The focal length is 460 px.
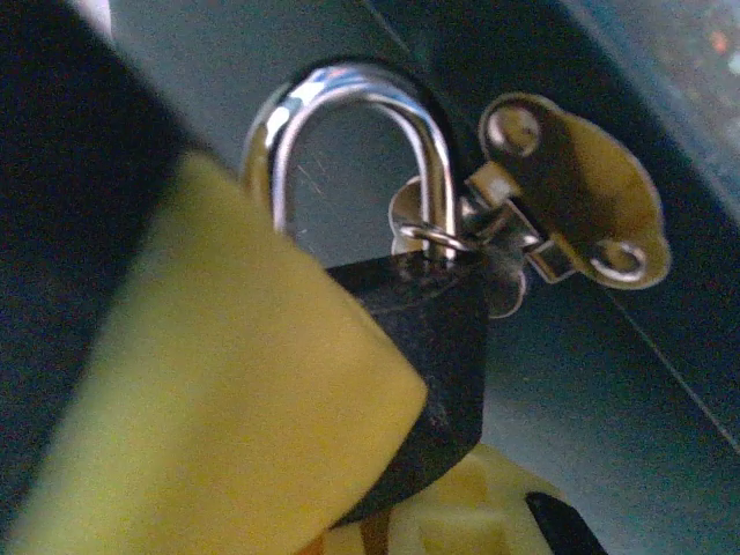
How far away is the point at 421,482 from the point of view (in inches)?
2.57

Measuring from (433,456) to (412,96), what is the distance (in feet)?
0.19

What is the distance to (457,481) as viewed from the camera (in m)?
0.07

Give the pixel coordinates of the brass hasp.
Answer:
(567, 198)

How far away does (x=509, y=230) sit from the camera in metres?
0.09

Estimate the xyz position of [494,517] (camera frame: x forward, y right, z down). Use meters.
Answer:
(0.058, 0.016, 0.031)

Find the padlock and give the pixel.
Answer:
(446, 335)

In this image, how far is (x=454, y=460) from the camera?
69 millimetres

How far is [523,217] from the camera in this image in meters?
0.09

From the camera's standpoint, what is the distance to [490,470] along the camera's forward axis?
0.07m

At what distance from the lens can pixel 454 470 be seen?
0.231 ft

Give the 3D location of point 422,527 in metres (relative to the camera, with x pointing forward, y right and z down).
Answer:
(0.058, 0.007, 0.032)

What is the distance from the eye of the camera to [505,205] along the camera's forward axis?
0.293 ft
